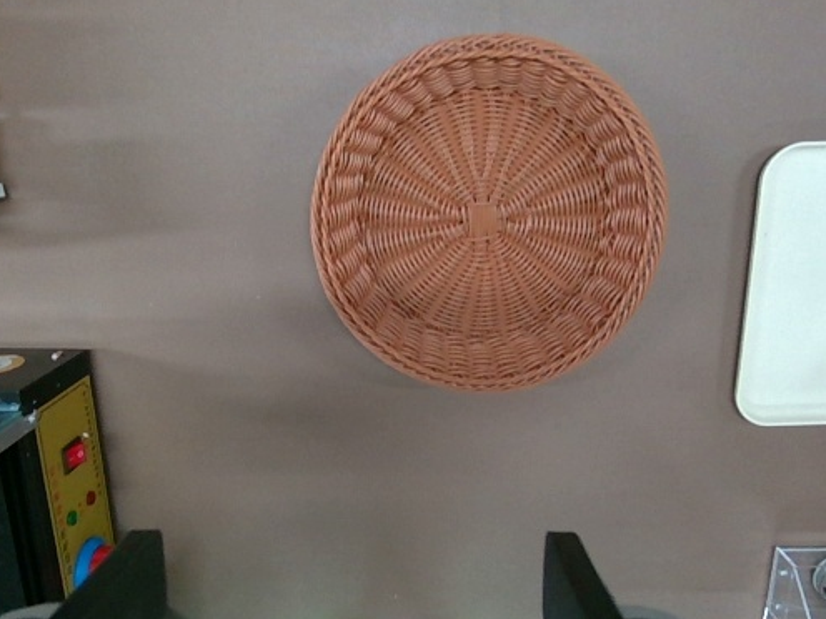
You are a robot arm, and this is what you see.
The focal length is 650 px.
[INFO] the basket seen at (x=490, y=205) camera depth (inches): 22.5
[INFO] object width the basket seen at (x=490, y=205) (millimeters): 290
